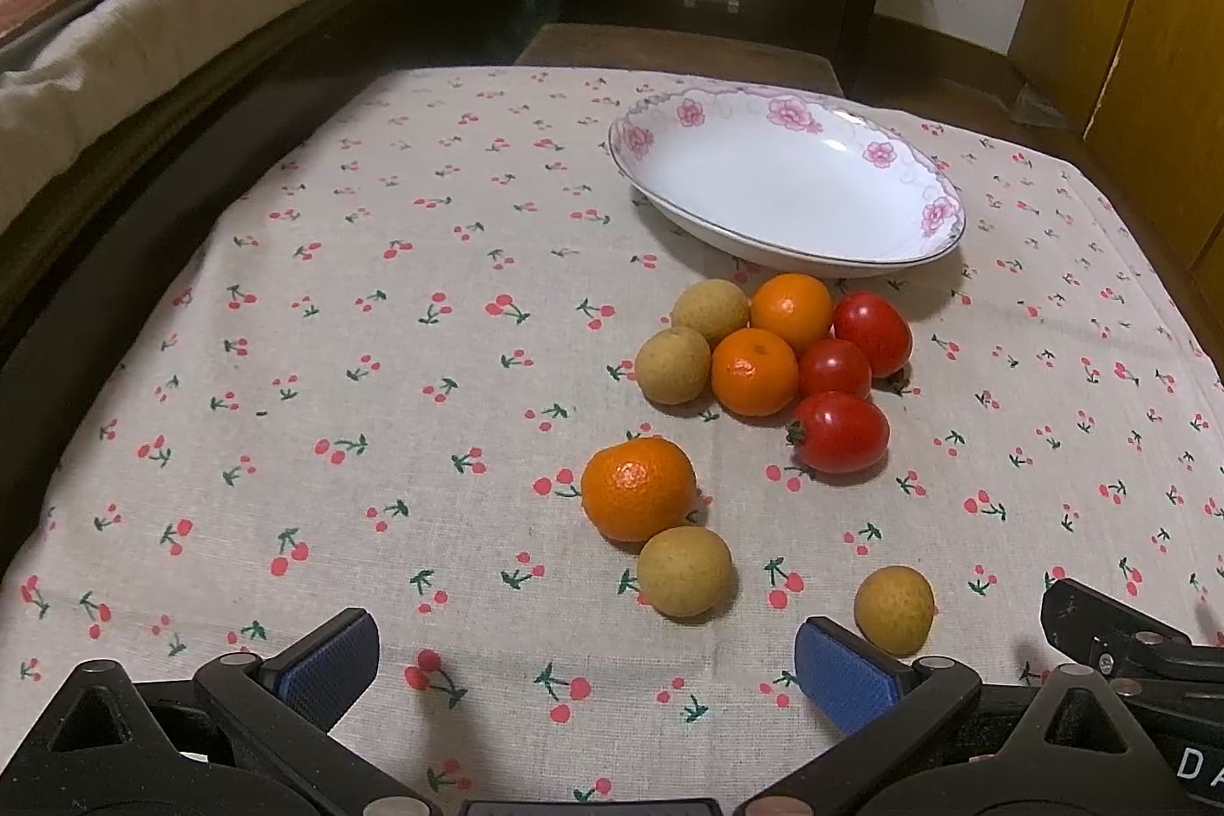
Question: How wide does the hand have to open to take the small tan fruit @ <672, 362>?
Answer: around 2.6 cm

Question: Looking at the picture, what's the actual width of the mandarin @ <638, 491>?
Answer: around 3.5 cm

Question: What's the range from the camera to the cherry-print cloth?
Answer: around 23.9 cm

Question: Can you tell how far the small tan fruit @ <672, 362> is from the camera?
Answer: around 22.6 cm

